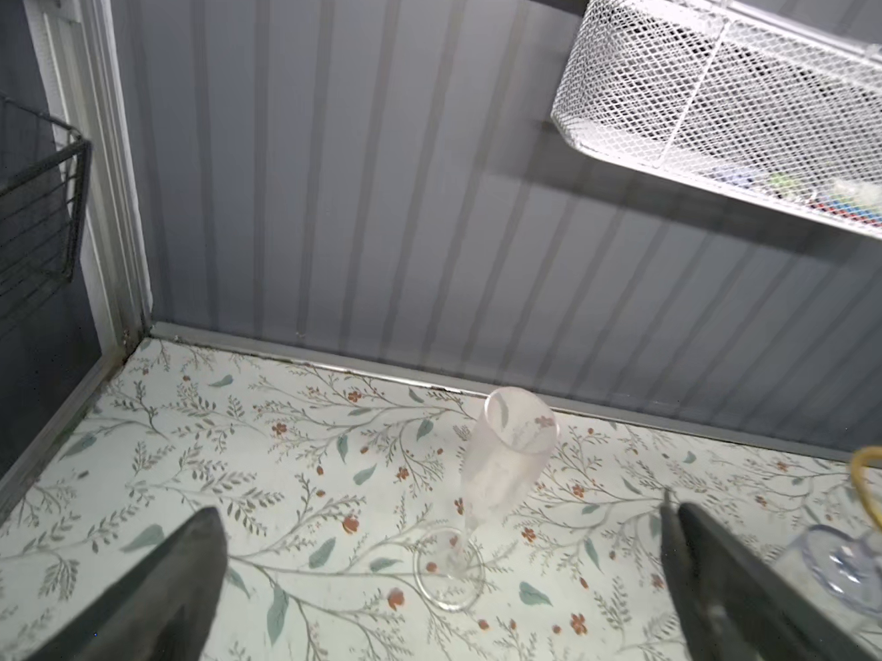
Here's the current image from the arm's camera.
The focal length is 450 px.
> If you were aiming the camera, would you swing it right or left to put the rack @ <709, 97> dead centre?
right
> If the rack @ <709, 97> is the target, which direction of camera turn would worsen the aim, right or left?
left
